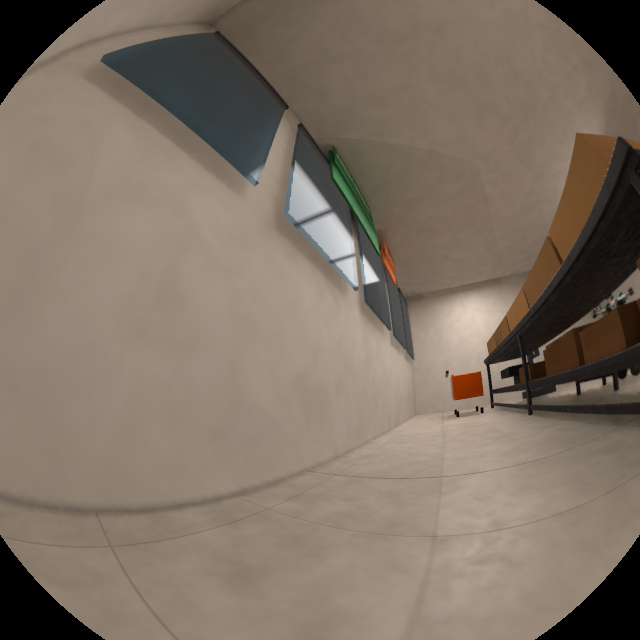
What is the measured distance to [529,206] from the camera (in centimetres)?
310.9

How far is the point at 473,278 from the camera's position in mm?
6058

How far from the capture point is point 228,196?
109.2 cm

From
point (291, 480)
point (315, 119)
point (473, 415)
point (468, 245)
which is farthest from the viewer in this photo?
point (468, 245)

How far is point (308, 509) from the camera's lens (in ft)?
2.247

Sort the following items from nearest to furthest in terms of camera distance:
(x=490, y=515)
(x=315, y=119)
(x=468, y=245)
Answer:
(x=490, y=515), (x=315, y=119), (x=468, y=245)

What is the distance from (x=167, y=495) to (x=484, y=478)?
1302 millimetres

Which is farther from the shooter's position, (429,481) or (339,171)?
(339,171)

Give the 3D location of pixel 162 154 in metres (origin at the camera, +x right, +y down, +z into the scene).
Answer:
(-0.728, -0.765, 0.703)

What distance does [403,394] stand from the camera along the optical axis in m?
4.457

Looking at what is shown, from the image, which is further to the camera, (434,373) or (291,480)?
(434,373)

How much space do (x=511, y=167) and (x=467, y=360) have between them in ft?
16.985

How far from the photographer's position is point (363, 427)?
7.142ft

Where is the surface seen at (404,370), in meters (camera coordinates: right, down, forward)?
(1.929, 1.153, 4.982)

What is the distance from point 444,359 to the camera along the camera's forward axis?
6.142 m

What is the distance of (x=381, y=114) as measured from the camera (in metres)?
2.187

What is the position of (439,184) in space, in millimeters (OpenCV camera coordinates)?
(2097, -2378, 3220)

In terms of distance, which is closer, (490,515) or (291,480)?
(490,515)

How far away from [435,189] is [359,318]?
290.0 cm

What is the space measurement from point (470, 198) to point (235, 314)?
4.634 metres

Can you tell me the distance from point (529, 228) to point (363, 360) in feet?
17.880

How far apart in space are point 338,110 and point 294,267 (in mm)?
2510

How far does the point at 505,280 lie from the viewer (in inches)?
224.88
